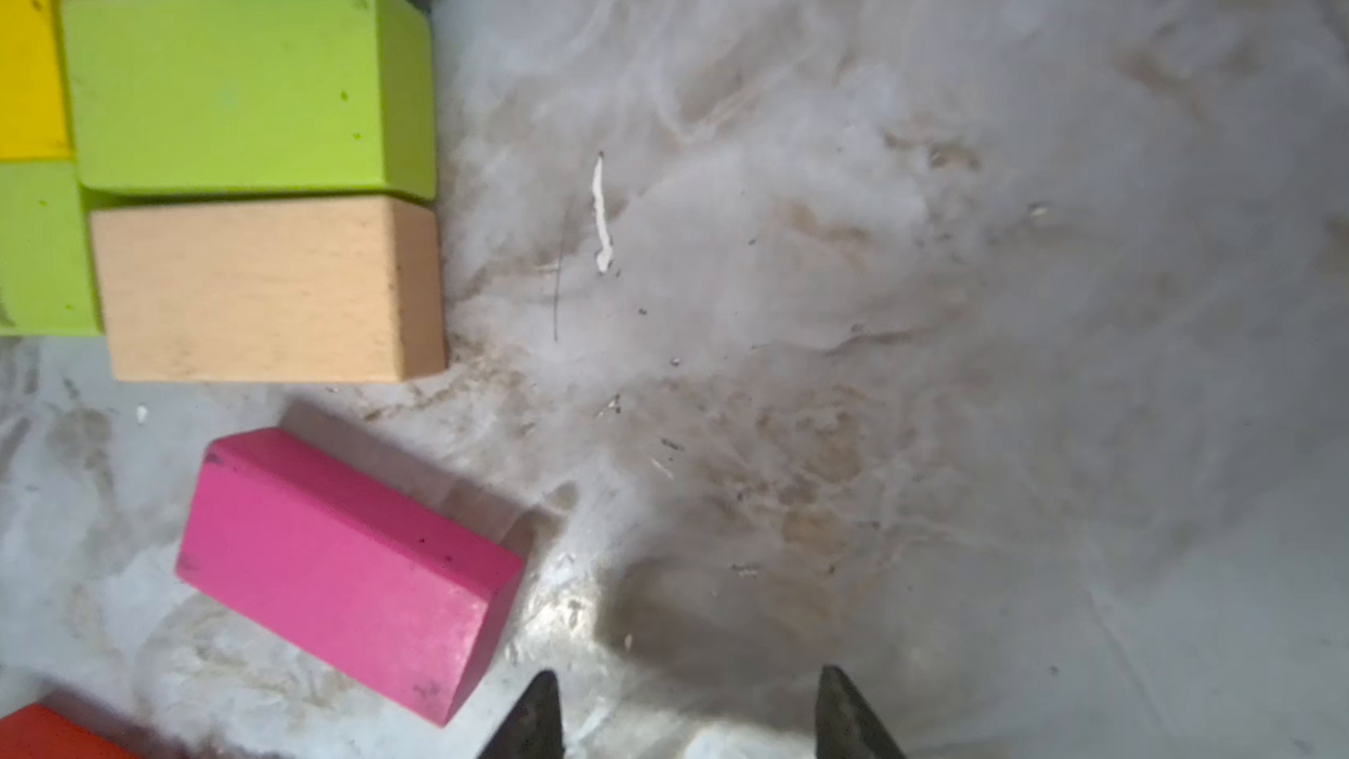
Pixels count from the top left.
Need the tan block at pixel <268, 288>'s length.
Maybe 61 mm.
